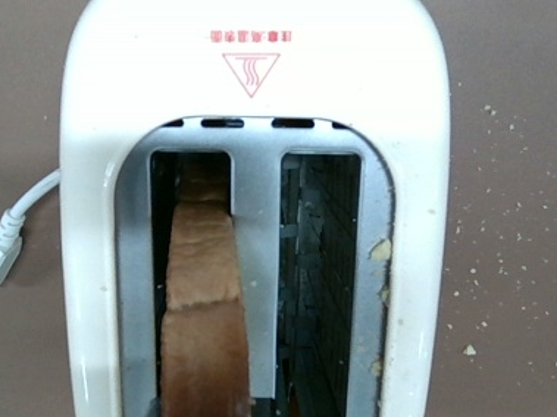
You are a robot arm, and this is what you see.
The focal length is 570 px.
- How much distance separates the camera from the spot at pixel (194, 203)? Say it as you would aloud.
- nineteen centimetres
- For this image, determine the depth of the spot at pixel (388, 237). Say it as you would aloud.
- nineteen centimetres
- Verify: the spot at pixel (213, 13) has smaller depth from the camera than the slice @ (205, 341). (Y/N)
- N
- In three-dimensional space, how far apart are the spot at pixel (194, 203) and the slice @ (205, 341)? Say it as you would aloud.
- seven centimetres
